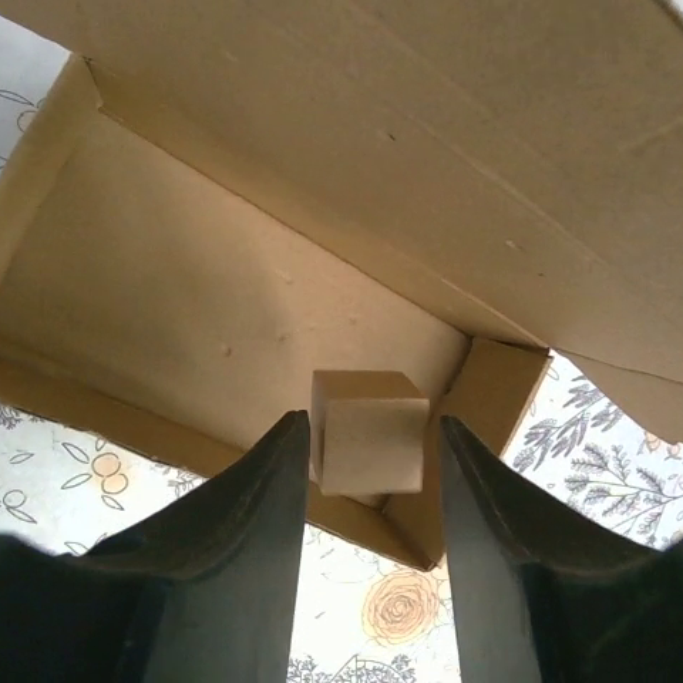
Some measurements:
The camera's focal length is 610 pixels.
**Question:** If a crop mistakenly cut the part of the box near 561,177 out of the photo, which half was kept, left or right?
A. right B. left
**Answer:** B. left

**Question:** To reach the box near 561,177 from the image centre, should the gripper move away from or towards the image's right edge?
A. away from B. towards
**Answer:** B. towards

